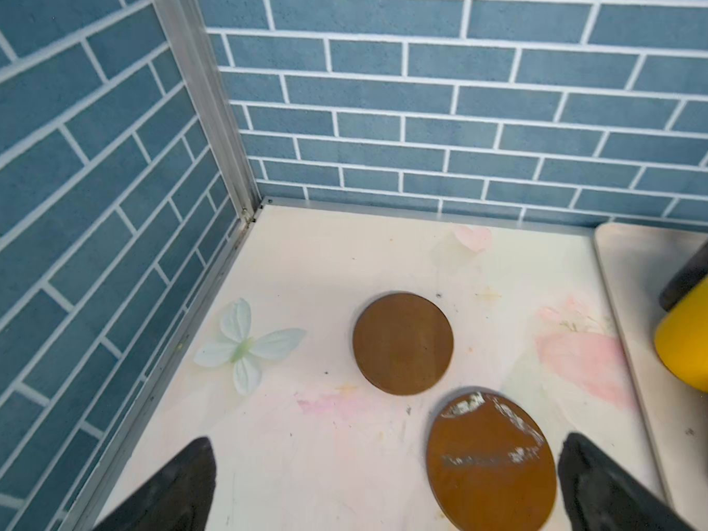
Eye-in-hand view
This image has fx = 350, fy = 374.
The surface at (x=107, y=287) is 7.2 centimetres above the tabletop.
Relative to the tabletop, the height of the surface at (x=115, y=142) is 16.8 centimetres.
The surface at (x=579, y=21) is 23.7 centimetres above the tabletop.
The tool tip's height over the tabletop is 25.3 centimetres.
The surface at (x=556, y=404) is 0.0 centimetres above the tabletop.
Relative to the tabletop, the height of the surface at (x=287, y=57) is 19.1 centimetres.
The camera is 35.6 centimetres above the tabletop.
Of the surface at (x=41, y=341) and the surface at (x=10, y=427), the surface at (x=41, y=341) is higher.
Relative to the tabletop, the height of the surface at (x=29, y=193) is 18.2 centimetres.
